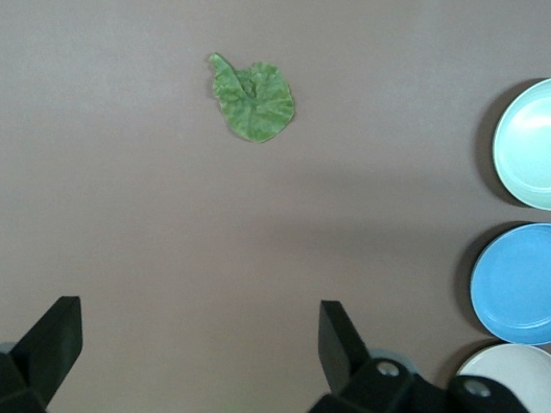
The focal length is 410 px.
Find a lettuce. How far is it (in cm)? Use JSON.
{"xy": [254, 102], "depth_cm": 60.0}
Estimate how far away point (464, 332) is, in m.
0.649
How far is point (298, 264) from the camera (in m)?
0.638
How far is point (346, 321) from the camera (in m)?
0.132
